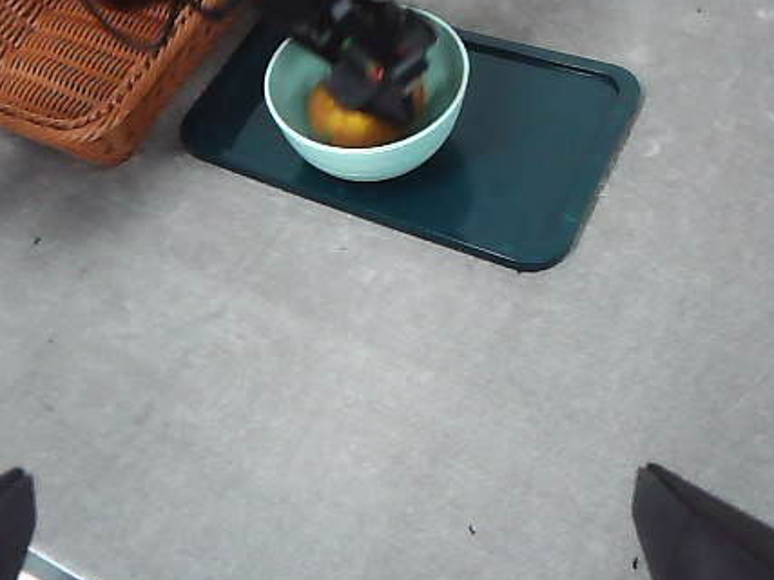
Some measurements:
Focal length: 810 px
Query: Determine whether the bowl at (446, 109) is within 70 cm of the end-effector fingertips.
Result: yes
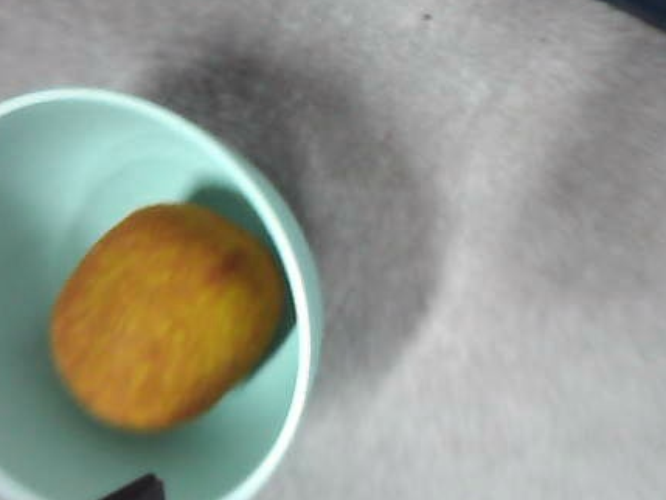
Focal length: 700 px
Query: Determine whether the teal bowl at (5, 160) is within 30 cm of the end-effector fingertips.
Result: yes
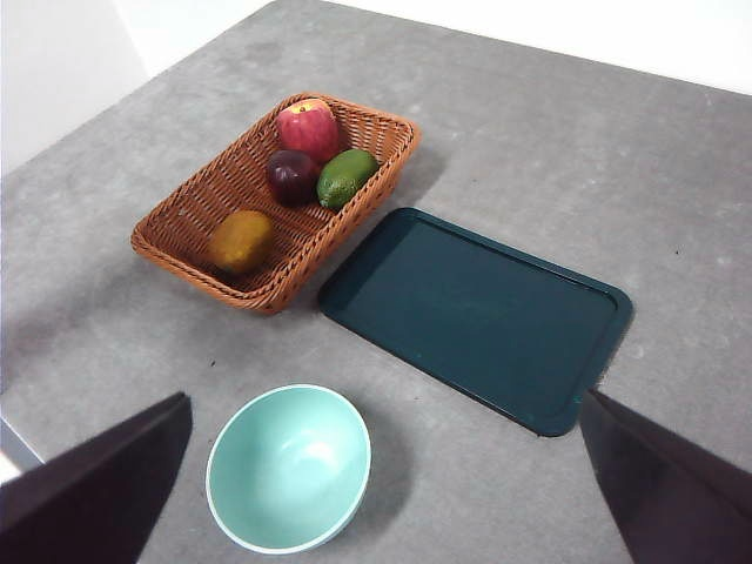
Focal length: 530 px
Query: Determine whether the bowl at (289, 467) is within 70 cm of the end-effector fingertips.
Result: yes
